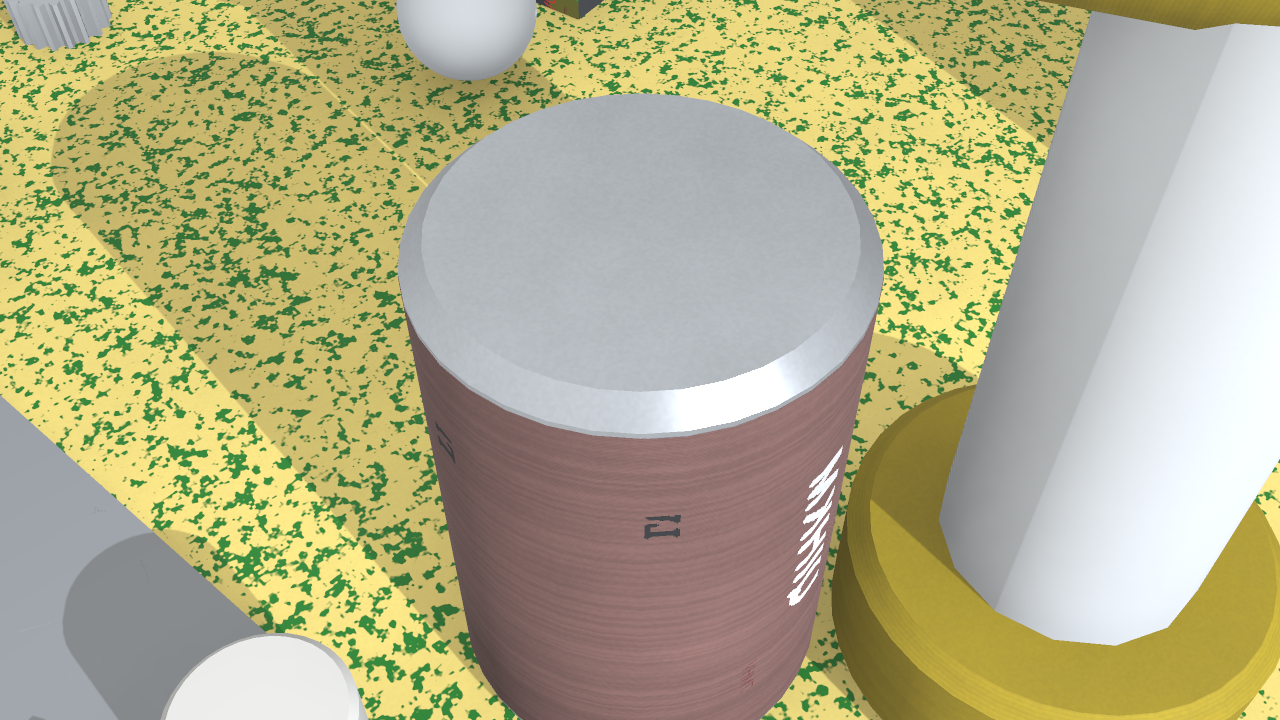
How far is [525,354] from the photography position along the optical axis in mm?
172

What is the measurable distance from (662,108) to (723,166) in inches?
0.70

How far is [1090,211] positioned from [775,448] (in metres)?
0.053

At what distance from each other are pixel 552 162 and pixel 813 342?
0.177ft

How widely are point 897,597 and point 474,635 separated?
0.082 meters

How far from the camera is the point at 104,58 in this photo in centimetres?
40.6

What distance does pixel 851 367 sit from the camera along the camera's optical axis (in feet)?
0.596

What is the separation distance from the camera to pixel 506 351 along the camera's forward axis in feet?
0.564

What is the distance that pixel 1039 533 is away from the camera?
21.0 cm

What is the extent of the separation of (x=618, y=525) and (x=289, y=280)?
185mm

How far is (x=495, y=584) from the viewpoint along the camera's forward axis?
0.213 metres

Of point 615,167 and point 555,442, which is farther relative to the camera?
point 615,167

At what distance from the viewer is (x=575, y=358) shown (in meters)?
0.171

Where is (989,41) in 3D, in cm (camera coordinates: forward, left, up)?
(41.3, -11.5, 10.5)

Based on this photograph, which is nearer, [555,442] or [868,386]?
[555,442]

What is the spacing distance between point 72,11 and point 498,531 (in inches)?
11.59

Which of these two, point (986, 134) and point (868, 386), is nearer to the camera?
point (868, 386)

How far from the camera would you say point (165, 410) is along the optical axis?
1.009 ft

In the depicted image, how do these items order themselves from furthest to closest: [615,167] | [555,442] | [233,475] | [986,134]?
[986,134]
[233,475]
[615,167]
[555,442]

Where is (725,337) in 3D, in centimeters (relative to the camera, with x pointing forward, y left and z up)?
(17.4, -1.2, 0.3)

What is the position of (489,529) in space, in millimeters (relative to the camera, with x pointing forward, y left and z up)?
(200, 24, -27)

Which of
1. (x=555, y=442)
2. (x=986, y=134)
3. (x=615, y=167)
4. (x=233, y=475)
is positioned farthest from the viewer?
(x=986, y=134)

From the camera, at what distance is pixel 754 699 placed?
0.786ft
